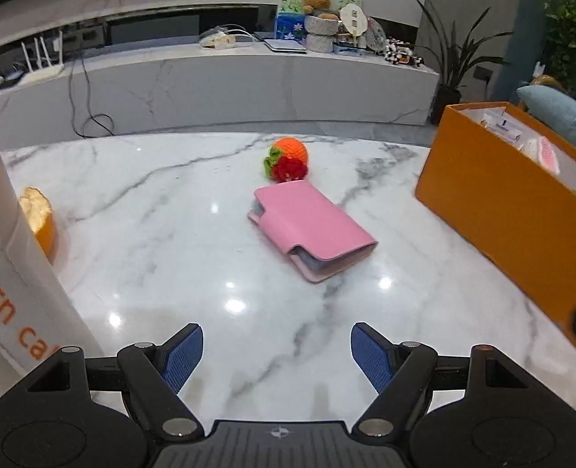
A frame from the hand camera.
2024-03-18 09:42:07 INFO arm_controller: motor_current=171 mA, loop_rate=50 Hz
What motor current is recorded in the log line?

The recorded motor current is 171 mA.

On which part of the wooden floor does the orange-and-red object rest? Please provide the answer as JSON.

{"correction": "The orange-and-red object does not rest on a wooden floor; it rests on a white surface with grey marble-like veining."}

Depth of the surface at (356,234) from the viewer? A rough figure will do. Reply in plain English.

Close to 272 mm.

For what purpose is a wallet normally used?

Carrying money and cards

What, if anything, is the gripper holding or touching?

Nothing

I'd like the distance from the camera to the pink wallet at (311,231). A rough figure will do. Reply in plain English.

The depth is 263 mm.

